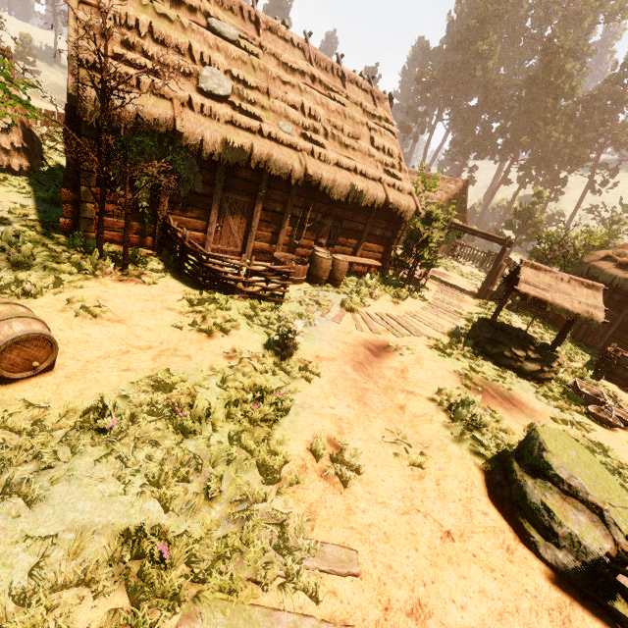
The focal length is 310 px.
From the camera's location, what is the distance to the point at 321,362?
21.4ft

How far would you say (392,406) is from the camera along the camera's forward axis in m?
5.87

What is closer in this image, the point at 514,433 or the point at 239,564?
the point at 239,564

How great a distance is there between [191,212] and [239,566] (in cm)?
898

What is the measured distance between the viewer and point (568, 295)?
8.28m

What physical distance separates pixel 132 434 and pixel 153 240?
715 centimetres

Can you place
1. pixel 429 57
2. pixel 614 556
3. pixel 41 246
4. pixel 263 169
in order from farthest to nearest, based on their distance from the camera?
pixel 429 57 > pixel 263 169 > pixel 41 246 > pixel 614 556

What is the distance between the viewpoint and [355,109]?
13.4 m

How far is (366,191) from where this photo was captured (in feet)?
38.9

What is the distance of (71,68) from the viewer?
6.56 metres

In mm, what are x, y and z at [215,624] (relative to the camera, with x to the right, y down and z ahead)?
(-759, 2392, 2418)

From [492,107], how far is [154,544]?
65.9m

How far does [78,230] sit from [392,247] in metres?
11.7

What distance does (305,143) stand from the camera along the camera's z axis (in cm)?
1040

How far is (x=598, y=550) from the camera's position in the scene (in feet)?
11.9

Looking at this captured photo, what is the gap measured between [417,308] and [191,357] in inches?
376

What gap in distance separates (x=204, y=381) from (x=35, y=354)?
203 centimetres

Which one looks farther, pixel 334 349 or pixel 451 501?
pixel 334 349

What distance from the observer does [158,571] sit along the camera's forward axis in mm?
2504

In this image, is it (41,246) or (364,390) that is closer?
(364,390)

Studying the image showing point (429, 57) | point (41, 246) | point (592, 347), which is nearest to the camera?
point (41, 246)

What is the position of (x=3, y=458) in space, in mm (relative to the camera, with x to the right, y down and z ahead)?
(-2956, 1377, 2988)

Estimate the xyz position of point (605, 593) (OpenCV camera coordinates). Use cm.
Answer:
(327, 313, 352)
